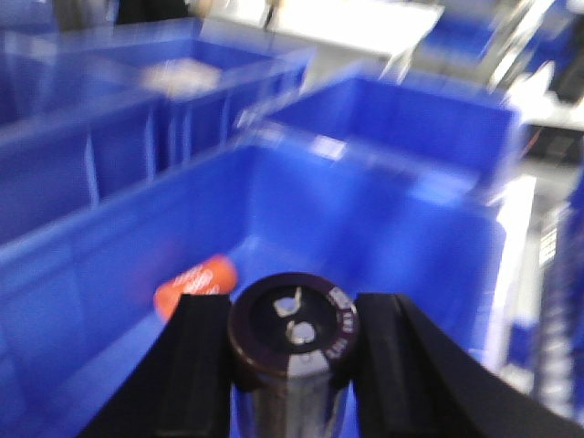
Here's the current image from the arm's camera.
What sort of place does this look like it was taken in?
A storage area with plastic bins
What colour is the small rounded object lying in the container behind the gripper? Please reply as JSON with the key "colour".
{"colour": "orange"}
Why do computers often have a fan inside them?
The fan moves air over the hot parts to keep them from overheating.
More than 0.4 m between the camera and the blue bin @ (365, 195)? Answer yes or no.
yes
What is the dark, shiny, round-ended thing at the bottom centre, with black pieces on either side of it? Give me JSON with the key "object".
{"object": "a dark cylindrical object held between the gripper's black fingers"}
